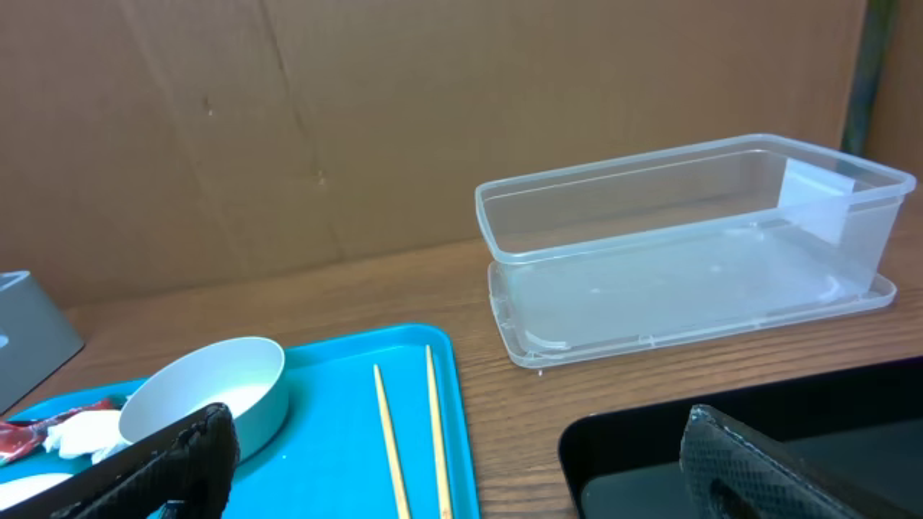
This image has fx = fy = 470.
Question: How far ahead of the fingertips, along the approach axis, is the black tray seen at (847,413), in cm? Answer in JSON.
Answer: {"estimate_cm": 14.2}

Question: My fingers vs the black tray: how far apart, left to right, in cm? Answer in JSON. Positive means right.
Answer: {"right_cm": 23.0}

